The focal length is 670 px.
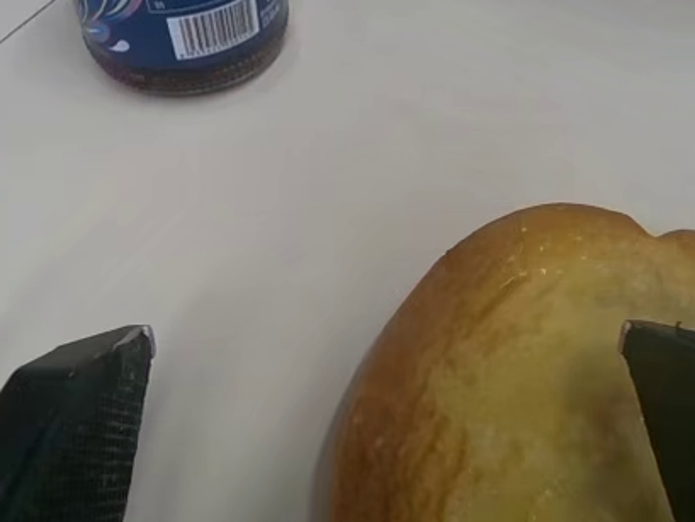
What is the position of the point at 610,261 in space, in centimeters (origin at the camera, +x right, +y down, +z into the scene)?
(5.0, 0.0, 12.9)

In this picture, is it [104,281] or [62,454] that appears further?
[104,281]

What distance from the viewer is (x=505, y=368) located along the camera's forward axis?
0.377 feet

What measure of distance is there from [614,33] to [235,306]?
14.2 centimetres

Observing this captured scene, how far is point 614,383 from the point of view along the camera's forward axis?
113mm

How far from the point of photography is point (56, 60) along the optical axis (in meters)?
0.198

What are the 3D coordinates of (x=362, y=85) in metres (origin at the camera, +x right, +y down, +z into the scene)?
(0.004, -0.049, 0.191)

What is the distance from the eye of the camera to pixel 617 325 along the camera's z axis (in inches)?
4.72

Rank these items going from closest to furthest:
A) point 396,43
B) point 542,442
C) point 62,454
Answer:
point 62,454 → point 542,442 → point 396,43

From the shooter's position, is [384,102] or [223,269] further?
[384,102]

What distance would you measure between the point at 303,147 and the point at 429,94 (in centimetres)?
3.9

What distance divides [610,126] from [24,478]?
0.544 ft

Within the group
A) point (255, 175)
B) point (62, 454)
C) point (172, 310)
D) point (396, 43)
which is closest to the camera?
point (62, 454)

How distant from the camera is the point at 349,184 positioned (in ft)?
0.557

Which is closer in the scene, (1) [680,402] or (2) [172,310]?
(1) [680,402]

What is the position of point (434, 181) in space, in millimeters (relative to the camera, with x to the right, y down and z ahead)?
(22, -20, 170)

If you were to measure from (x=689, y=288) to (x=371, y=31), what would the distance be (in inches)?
4.85

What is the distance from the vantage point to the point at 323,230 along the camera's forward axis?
16.0 cm

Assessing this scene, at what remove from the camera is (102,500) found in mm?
79

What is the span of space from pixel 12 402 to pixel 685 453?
0.260 feet

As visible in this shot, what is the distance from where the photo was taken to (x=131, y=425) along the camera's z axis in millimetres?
95

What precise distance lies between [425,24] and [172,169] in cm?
9.0

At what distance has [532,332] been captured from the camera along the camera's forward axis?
119 mm
